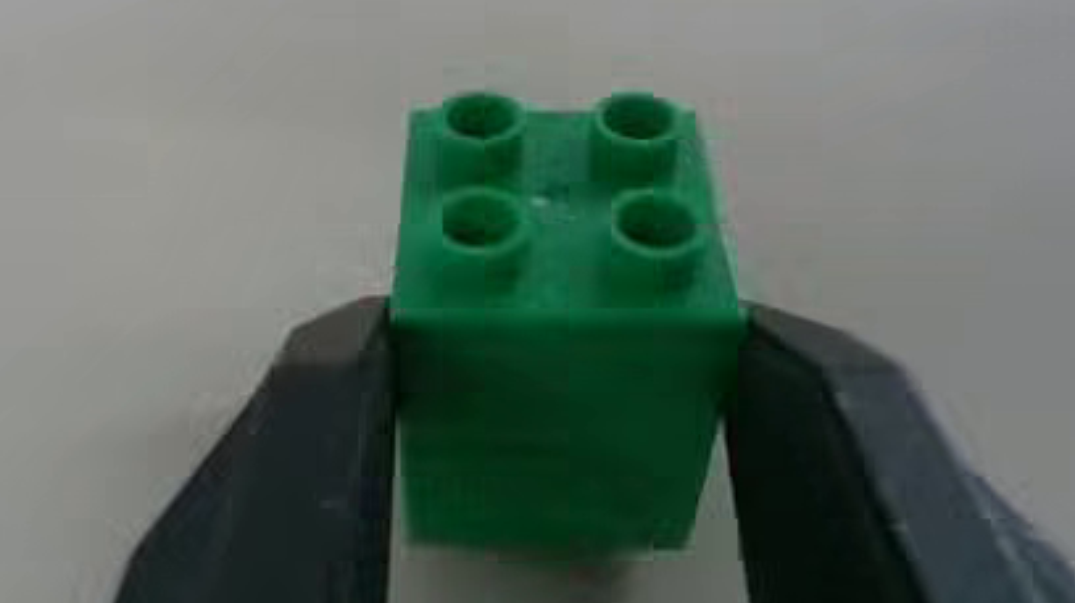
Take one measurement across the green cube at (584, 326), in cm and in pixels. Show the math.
True span ≈ 3.0 cm
Endpoints: (393, 326), (741, 326)
Span in pixels = 741 - 393 = 348 px
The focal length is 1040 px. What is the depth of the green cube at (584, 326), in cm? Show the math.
Depth = focal length * true span / span in pixels = 1040 * 3.0 / 348 = 9.0 cm
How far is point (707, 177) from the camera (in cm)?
10.2
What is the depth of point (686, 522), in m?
0.110
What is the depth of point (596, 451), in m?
0.102
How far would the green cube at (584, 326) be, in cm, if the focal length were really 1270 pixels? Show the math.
Depth = focal length * true span / span in pixels = 1270 * 3.0 / 348 = 10.9 cm
